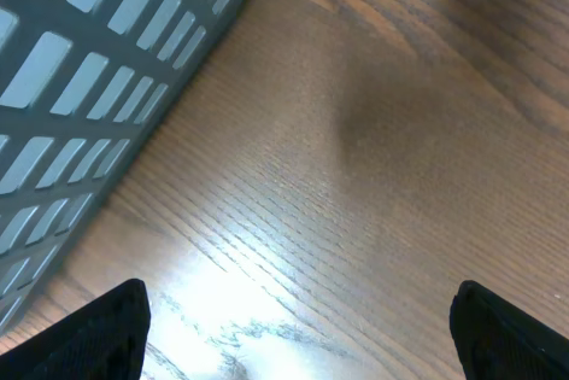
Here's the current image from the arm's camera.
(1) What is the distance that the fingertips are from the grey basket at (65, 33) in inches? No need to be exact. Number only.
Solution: 4
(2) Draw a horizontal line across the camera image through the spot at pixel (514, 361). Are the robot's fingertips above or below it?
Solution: above
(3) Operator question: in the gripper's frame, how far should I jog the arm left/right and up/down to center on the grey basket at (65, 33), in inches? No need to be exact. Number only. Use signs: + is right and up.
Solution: -3, 2
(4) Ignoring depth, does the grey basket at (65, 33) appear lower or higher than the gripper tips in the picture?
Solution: higher
